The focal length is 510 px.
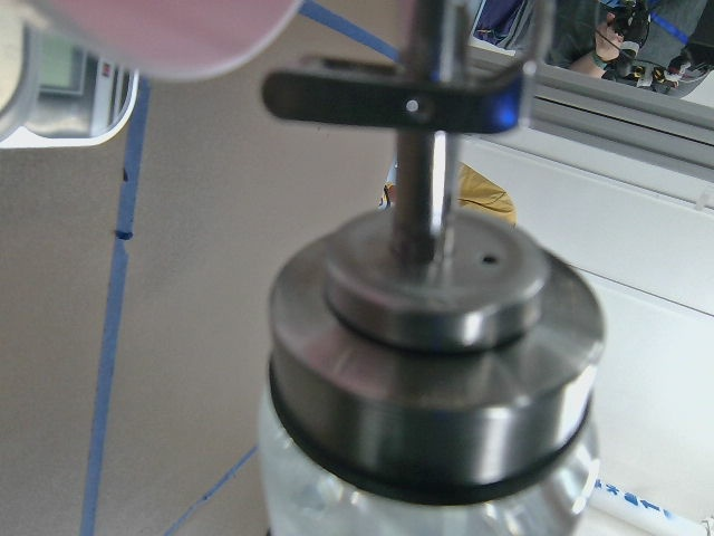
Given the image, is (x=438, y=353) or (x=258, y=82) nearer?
(x=438, y=353)

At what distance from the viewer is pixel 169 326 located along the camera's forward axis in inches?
11.89

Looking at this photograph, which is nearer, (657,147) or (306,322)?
(306,322)

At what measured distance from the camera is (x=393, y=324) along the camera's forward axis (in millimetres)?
133

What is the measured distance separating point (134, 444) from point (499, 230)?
10.27 inches

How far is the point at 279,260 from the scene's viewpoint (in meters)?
0.410

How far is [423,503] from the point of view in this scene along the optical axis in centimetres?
13.3

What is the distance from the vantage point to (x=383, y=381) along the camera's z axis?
0.129 metres

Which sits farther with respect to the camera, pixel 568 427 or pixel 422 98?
pixel 568 427

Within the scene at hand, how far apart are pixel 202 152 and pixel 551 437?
217 mm

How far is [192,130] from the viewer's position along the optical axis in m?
0.259

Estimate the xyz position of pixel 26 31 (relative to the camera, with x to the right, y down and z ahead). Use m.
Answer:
(-0.095, -0.067, 0.146)

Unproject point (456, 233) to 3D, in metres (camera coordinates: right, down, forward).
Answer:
(0.032, -0.010, 0.163)

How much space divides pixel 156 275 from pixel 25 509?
0.418 feet

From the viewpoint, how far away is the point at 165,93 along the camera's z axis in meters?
0.234

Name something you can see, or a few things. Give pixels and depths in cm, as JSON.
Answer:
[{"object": "metal collar", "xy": [430, 374], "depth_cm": 13.0}]

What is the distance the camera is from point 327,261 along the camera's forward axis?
152 mm

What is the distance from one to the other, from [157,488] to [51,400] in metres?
0.154
